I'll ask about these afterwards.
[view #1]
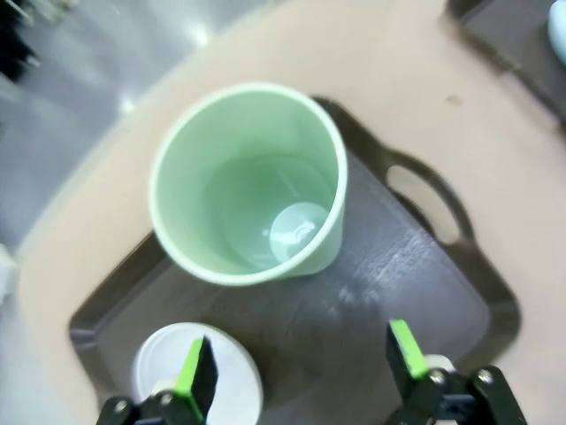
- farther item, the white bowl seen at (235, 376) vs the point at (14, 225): The point at (14, 225).
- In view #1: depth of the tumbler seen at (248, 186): 22.4 cm.
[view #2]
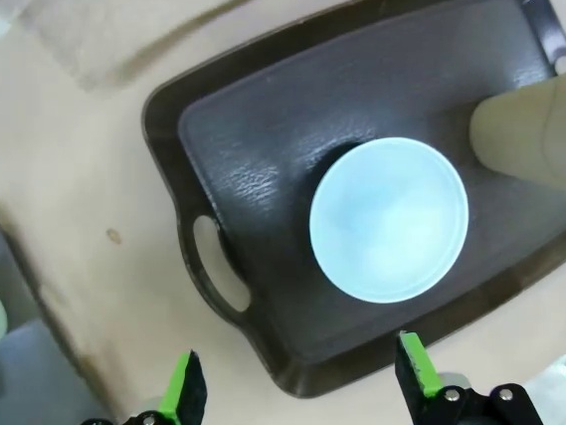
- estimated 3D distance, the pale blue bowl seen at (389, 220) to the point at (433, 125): 10.2 cm.
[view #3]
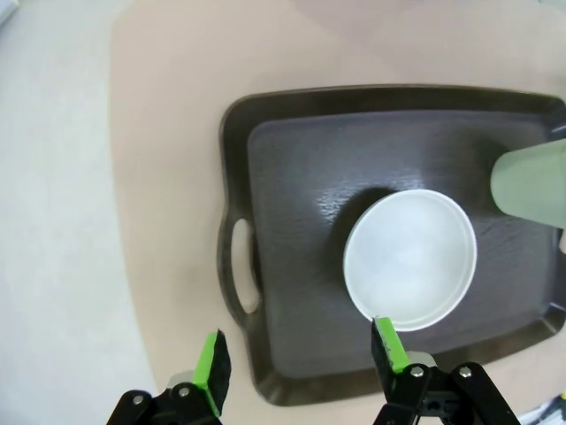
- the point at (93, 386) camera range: 31.9 cm.
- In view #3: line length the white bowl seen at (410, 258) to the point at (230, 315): 17.8 cm.
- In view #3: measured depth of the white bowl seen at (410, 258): 28.3 cm.
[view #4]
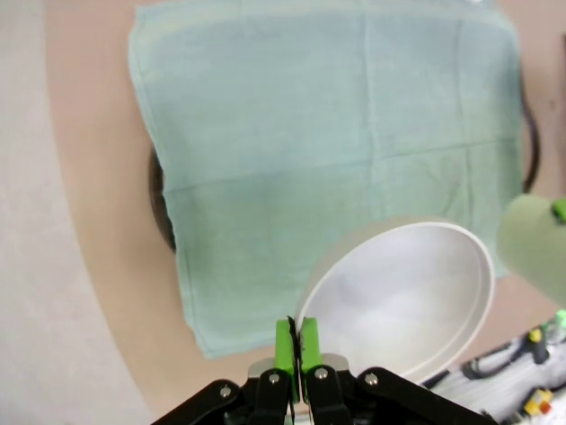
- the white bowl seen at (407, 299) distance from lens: 17.8 cm.
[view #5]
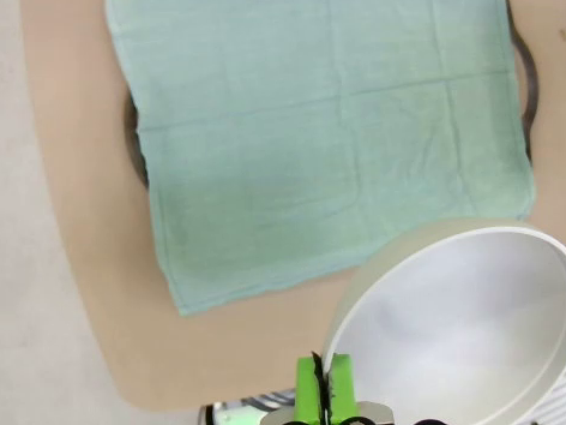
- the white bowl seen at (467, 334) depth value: 17.6 cm.
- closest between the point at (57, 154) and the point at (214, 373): The point at (57, 154).
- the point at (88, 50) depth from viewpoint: 36.1 cm.
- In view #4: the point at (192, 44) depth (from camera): 24.9 cm.
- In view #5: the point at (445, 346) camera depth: 17.8 cm.
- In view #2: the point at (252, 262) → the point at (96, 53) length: 21.2 cm.
